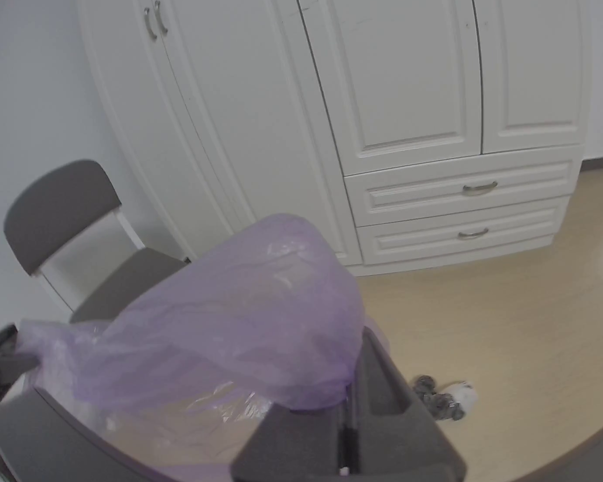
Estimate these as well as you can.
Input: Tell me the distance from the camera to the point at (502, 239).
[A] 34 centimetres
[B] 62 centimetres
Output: B
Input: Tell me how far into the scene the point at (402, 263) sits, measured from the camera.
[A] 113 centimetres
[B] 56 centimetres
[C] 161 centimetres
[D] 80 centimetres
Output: D
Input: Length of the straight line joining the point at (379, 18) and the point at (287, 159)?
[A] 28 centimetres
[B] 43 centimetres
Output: B
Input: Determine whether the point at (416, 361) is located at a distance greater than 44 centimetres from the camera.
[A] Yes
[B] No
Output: A
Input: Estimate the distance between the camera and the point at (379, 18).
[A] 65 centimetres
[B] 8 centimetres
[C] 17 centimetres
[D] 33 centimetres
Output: D
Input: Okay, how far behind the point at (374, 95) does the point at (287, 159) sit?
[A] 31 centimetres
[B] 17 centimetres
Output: B
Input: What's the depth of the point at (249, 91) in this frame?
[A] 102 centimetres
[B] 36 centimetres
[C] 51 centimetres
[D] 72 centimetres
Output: C
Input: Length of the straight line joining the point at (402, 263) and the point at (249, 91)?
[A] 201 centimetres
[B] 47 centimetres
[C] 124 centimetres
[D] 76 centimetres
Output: D
